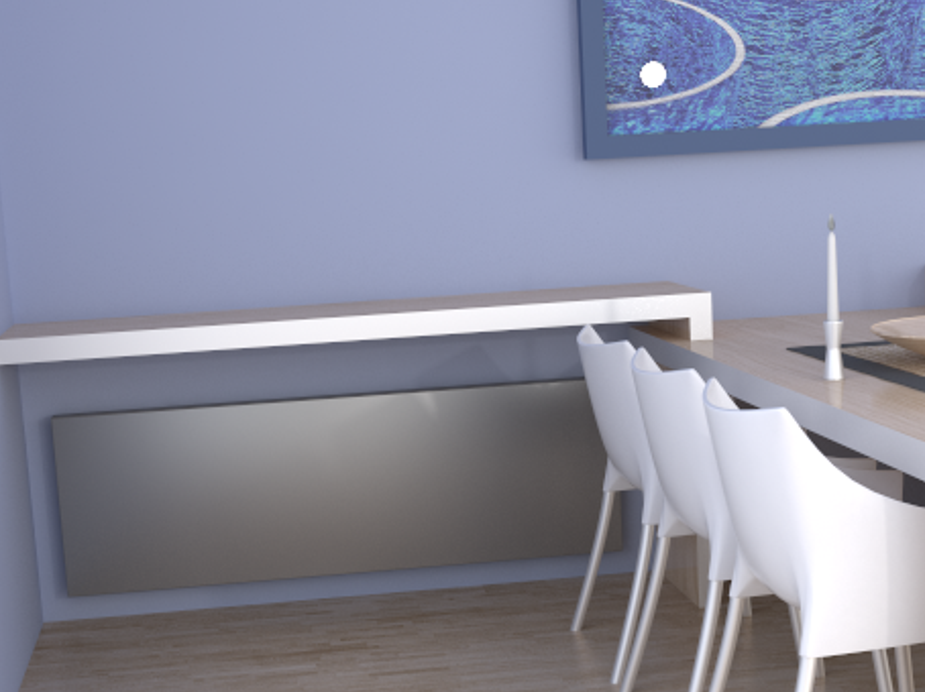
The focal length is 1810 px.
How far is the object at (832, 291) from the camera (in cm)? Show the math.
Edges: (833, 218), (833, 381)
Actual span ≈ 34.2 cm
Apparent span = 381 - 218 = 163 px
Distance = focal length · actual span / apparent span = 1810 · 34.2 / 163 = 379.8 cm
